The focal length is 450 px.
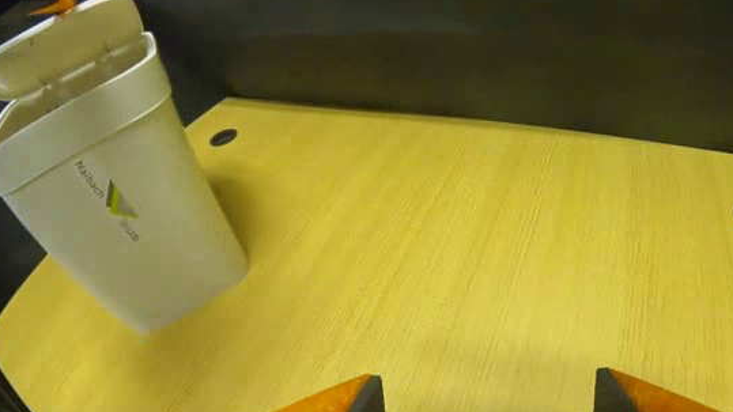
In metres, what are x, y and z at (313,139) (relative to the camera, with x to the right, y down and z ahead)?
(-0.087, -0.117, 0.682)

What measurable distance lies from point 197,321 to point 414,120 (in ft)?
1.463

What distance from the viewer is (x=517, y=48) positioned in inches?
19.18

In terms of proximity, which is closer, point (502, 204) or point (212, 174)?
point (502, 204)

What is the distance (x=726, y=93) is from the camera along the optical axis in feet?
1.257

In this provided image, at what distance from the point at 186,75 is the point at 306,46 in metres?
0.344

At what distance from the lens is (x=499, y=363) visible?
33.5cm

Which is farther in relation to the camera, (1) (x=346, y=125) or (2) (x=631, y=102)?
(1) (x=346, y=125)

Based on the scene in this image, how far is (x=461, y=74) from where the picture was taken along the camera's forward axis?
559mm

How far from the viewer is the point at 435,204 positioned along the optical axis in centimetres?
50.5

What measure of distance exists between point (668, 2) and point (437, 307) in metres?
0.447

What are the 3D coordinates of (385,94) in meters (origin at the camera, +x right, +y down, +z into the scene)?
(0.024, -0.192, 0.649)

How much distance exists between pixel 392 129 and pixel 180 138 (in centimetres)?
35.6

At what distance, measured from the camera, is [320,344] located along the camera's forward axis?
40.3 centimetres

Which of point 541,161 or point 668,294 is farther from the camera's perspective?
point 541,161

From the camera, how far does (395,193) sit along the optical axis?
540 mm

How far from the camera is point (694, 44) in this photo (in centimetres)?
36.0

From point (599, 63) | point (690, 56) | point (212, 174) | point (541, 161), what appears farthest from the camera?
point (212, 174)

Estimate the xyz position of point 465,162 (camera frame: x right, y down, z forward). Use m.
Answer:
(0.127, -0.064, 0.551)

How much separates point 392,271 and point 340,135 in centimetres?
30.9

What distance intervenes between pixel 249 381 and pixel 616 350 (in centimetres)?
34.3

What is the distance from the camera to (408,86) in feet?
2.028

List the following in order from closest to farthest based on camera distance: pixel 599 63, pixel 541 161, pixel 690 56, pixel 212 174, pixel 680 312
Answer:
1. pixel 680 312
2. pixel 690 56
3. pixel 599 63
4. pixel 541 161
5. pixel 212 174
